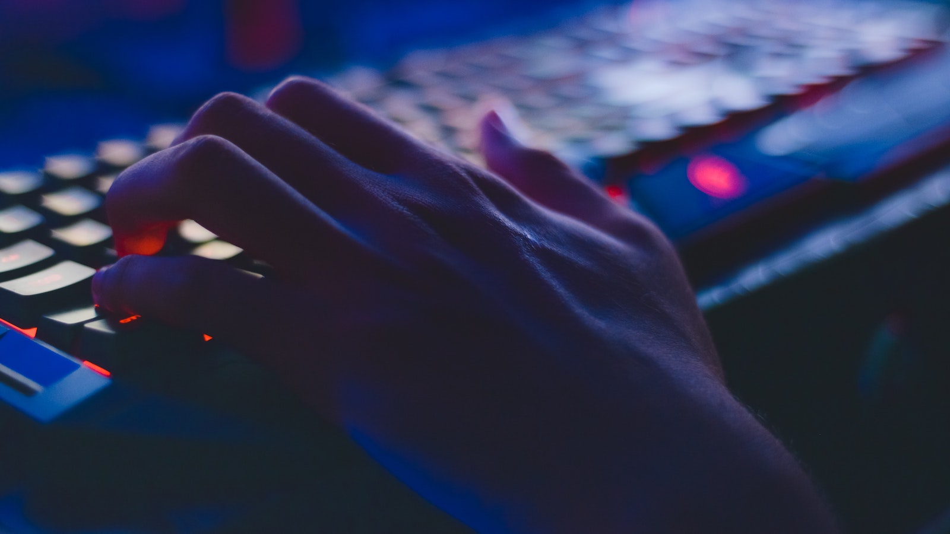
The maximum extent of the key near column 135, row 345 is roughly 23 mm.
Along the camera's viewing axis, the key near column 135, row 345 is 179 mm out.
